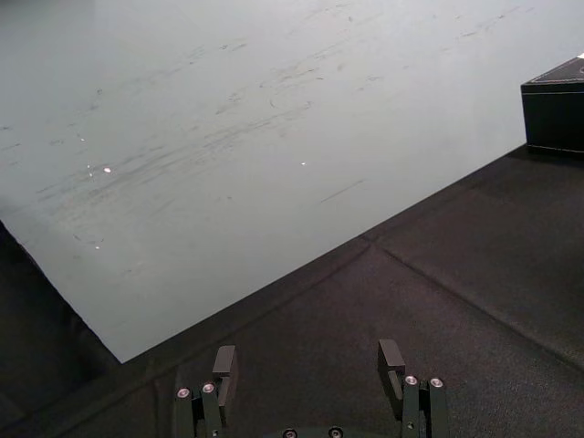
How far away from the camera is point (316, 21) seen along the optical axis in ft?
2.040

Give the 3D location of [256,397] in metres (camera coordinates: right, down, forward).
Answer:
(-0.040, 0.189, 0.381)

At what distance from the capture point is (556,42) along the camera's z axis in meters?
0.772

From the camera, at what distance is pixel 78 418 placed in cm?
47.2

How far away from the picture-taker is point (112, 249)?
0.645 meters

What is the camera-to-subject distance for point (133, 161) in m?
0.616

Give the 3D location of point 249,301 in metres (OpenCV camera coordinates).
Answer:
(-0.070, 0.127, 0.556)

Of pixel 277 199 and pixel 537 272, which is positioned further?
pixel 277 199

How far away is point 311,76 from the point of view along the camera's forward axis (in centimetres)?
64.6

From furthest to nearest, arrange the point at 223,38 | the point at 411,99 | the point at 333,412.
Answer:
the point at 411,99 > the point at 223,38 > the point at 333,412

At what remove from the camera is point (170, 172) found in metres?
0.631

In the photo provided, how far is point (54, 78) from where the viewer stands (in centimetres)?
57.8

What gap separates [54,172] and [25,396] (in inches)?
13.94

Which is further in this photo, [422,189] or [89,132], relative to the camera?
[422,189]

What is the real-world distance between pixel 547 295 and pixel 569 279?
27 mm

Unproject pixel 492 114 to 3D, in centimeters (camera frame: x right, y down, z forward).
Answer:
(43.0, -22.9, 78.4)

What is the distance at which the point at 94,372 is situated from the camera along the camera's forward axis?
634mm

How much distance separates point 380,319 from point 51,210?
0.569 m

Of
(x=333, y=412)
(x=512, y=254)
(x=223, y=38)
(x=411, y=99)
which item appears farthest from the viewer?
(x=411, y=99)

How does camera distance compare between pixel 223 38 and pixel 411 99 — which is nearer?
pixel 223 38

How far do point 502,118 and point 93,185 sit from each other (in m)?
0.841

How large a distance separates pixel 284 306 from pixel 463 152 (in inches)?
21.59

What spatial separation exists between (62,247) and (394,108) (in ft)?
2.181
